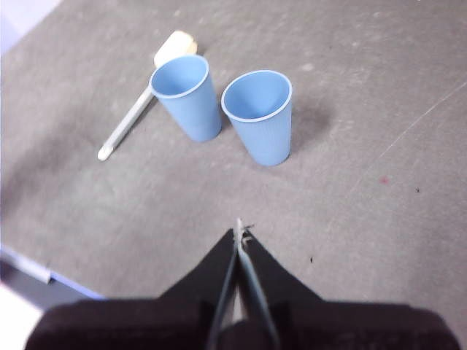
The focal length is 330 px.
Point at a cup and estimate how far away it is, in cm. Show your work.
Pixel: (180, 83)
Endpoints: (175, 58), (194, 140)
Size in pixels = √((194 − 175)² + (140 − 58)²) = 84 px
Real size ≈ 11.8 cm
Distance from the camera = focal length × real size / size in pixels = 330 × 11.8 / 84 = 46.4 cm
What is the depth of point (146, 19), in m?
0.755
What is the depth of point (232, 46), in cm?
61.7
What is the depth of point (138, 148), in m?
0.535
